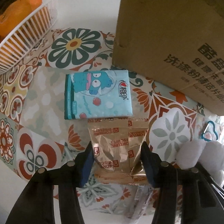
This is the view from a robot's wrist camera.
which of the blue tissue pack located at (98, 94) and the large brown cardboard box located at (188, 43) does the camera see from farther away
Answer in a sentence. Between the blue tissue pack located at (98, 94) and the large brown cardboard box located at (188, 43), the more distant from the lens is the blue tissue pack.
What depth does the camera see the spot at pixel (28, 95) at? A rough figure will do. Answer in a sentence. From the lens, the spot at pixel (28, 95) is about 0.13 meters away.
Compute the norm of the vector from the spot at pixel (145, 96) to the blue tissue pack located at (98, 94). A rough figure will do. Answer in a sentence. The distance of the spot at pixel (145, 96) from the blue tissue pack located at (98, 94) is about 0.07 meters.
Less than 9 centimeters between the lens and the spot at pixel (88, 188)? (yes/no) no
